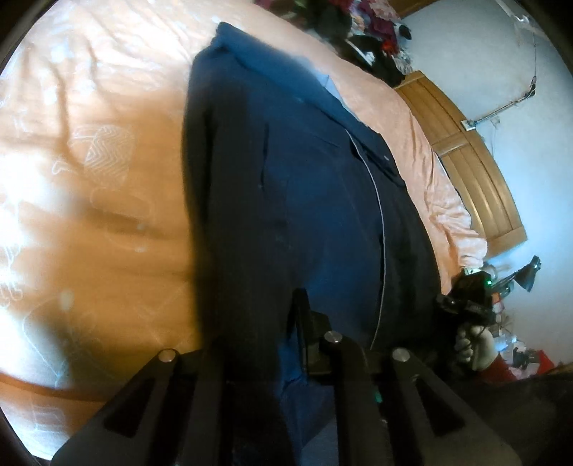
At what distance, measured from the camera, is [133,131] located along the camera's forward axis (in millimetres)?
90

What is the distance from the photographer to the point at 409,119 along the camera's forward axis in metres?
1.045

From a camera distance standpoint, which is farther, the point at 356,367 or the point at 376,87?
the point at 376,87

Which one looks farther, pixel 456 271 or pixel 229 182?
pixel 456 271

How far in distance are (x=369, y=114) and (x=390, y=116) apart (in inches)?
9.79

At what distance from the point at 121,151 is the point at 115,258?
0.054 m

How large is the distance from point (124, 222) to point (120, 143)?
4.4 cm

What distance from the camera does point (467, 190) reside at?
1010 millimetres

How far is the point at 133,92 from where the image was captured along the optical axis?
0.310 feet

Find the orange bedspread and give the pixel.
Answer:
[90, 222]

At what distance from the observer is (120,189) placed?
0.080m

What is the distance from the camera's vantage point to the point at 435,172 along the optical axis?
888 mm

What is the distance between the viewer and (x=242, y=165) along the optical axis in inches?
5.33

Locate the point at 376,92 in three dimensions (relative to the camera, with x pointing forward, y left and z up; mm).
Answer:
(979, -529, 842)

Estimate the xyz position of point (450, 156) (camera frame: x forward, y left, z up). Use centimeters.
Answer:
(108.8, -110.6, 55.4)

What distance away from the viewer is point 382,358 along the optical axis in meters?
0.067

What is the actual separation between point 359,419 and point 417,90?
6.465ft

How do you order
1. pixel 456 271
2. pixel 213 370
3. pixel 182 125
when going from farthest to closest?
1. pixel 456 271
2. pixel 182 125
3. pixel 213 370
